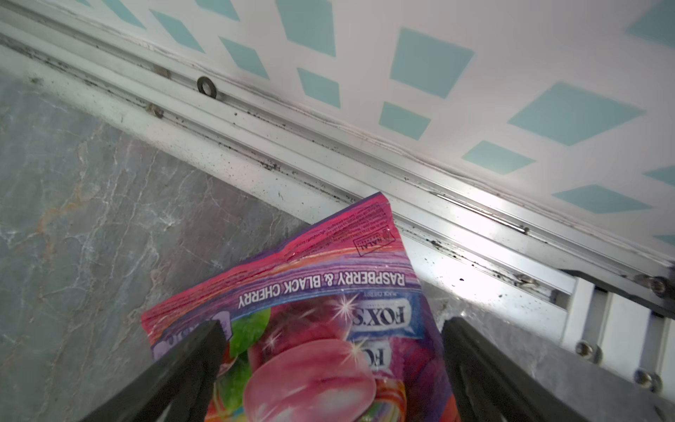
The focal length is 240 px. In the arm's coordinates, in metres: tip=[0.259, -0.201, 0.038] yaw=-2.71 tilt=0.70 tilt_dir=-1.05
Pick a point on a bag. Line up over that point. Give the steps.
Bag: at (334, 353)
Going straight down, the gripper lands at: (335, 333)
Gap right in the picture ≈ -0.001 m
Gap up in the picture ≈ -0.007 m
Picture right, in the arm's axes = (cos(yaw), sin(yaw)) = (cos(-2.71), sin(-2.71)) = (-0.908, -0.418)
Picture up, in the arm's axes = (-sin(yaw), cos(yaw)) = (0.418, -0.908)
Move = gap right × picture right + gap up × picture up = -0.001 × (-0.908, -0.418) + (-0.007) × (0.418, -0.908) = (-0.002, 0.007) m
Goal = tip + move = (0.259, -0.201) + (-0.002, 0.007) = (0.257, -0.194) m
Distance to move = √((-0.002)² + 0.007²) = 0.007 m
Lined up before moving (within 0.02 m)? 0.007 < 0.02, so yes
